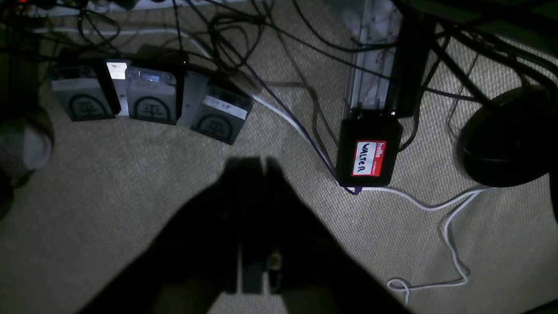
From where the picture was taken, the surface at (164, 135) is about 0.630 metres away.
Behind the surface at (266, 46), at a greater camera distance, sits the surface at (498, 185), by 0.142 metres.
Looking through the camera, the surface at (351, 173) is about 0.641 metres away.
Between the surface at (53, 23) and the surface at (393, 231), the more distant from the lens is the surface at (393, 231).
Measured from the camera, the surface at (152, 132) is 0.627 metres away.
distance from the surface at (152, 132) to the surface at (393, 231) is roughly 0.599 metres
